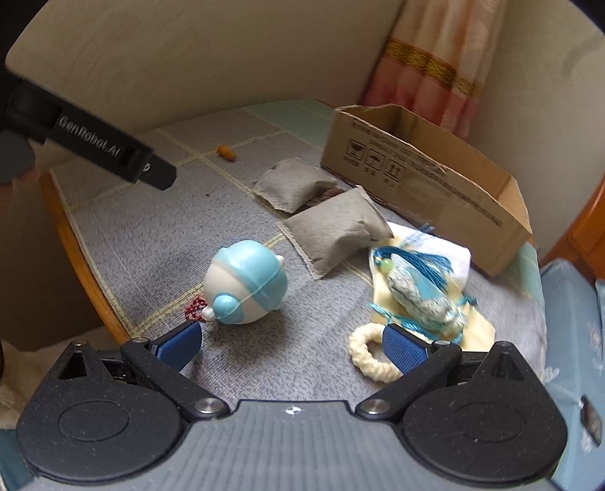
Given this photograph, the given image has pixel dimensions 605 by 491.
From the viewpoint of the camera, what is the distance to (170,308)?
16.9 cm

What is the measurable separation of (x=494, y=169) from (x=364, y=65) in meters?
0.514

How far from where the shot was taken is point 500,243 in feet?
0.792

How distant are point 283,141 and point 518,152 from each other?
1089mm

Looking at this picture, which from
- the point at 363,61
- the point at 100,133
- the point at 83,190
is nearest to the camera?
the point at 100,133

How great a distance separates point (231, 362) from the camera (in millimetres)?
155

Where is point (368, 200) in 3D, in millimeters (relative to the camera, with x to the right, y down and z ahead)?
(67, -54, 246)

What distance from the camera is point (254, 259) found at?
0.154m

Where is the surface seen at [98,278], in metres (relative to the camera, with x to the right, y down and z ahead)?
(-0.138, 0.013, 0.164)

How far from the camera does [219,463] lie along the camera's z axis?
0.129 feet

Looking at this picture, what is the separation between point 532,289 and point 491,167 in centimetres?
23.5

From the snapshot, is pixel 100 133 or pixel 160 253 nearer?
pixel 100 133

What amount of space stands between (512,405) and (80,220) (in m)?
0.290

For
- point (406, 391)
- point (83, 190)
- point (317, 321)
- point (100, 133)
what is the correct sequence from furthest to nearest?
1. point (83, 190)
2. point (317, 321)
3. point (100, 133)
4. point (406, 391)

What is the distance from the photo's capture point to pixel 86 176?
23.3 centimetres

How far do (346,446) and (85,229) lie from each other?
9.56 inches

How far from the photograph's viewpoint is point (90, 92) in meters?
0.229

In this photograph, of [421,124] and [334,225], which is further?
[421,124]

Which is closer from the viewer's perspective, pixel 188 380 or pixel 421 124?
pixel 188 380

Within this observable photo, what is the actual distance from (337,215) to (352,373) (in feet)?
0.418

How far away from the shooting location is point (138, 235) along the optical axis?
20.0 centimetres

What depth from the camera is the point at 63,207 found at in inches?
7.71

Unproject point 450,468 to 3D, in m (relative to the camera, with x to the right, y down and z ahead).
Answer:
(0.028, 0.037, 0.034)
